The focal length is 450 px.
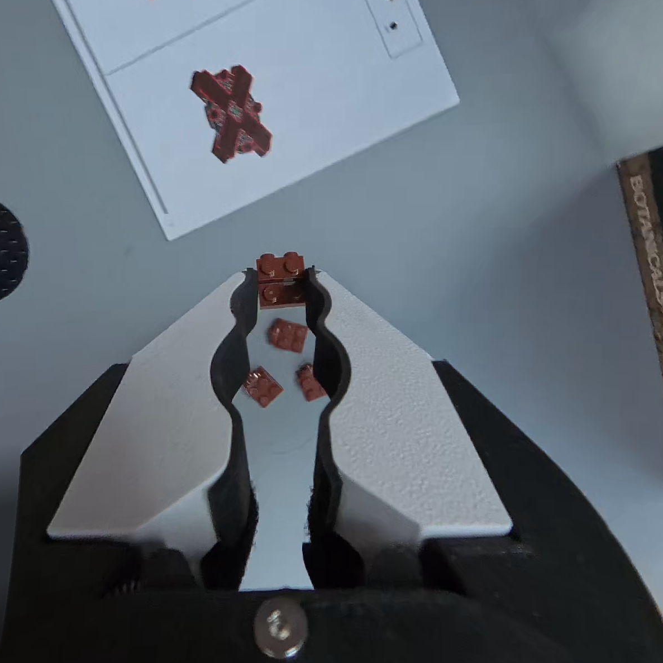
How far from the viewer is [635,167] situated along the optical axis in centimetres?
23.8

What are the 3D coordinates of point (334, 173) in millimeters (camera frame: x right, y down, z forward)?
(0, -88, 247)

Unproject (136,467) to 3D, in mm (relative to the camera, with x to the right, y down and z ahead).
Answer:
(-32, 22, 71)

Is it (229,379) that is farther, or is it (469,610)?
(229,379)

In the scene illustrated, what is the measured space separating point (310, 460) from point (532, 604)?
220 millimetres

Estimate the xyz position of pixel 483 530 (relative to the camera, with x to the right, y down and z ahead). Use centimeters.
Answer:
(2.1, 2.8, 6.8)

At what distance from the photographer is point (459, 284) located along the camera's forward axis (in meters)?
0.26

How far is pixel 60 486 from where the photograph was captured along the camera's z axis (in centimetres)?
6.7

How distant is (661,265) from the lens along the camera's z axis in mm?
243

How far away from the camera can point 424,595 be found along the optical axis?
0.06 meters

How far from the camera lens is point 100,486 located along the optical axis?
0.07 m

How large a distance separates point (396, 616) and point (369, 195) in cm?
22.4

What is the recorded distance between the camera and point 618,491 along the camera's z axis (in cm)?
28.1

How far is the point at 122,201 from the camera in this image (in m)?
0.24

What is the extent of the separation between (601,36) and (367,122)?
0.412 feet

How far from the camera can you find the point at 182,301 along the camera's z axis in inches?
10.01

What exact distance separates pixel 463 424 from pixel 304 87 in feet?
0.71

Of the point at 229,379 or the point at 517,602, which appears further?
the point at 229,379

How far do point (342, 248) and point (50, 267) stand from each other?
0.17 meters

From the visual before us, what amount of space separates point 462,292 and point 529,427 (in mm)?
88
